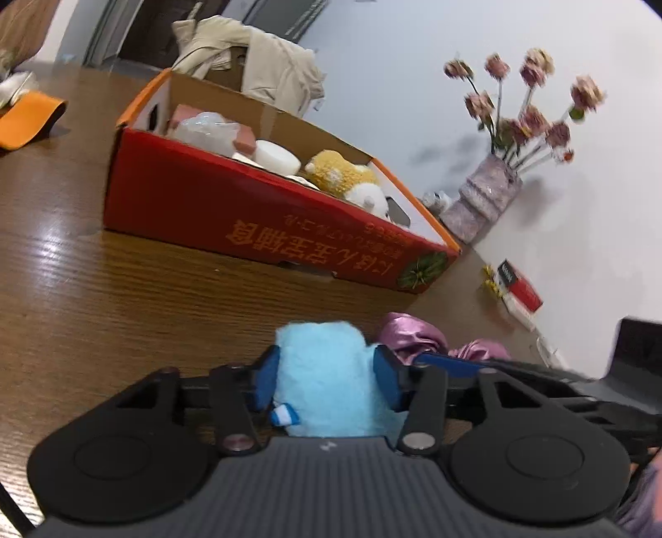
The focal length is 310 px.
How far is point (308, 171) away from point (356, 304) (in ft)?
0.661

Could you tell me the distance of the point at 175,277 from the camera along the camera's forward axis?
0.556 ft

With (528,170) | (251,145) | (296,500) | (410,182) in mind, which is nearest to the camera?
(296,500)

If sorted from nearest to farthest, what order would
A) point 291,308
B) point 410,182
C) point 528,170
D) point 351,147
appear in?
point 291,308 → point 351,147 → point 528,170 → point 410,182

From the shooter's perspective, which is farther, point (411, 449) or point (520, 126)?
point (520, 126)

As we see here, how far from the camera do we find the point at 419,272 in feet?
1.012

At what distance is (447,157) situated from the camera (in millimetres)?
943

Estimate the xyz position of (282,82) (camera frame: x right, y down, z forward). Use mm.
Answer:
(-165, -671, 910)

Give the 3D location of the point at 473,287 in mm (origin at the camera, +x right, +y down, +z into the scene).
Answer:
(258, 21, 516)

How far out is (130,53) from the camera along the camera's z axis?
266.0 cm

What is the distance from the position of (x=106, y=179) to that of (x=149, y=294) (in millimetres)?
73

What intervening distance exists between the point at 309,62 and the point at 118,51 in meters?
3.975

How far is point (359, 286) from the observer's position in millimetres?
285

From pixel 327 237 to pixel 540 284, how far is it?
685 mm

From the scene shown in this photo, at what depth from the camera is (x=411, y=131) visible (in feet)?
3.552

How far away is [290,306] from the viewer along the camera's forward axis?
0.692 ft

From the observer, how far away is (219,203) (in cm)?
17.6

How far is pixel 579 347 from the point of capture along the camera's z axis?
0.542 m

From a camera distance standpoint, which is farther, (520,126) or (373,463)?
(520,126)

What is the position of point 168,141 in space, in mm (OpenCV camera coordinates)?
(-86, -72, 137)

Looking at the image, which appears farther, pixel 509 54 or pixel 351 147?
pixel 509 54

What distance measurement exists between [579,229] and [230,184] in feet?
2.610

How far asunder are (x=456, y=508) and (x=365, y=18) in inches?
88.55
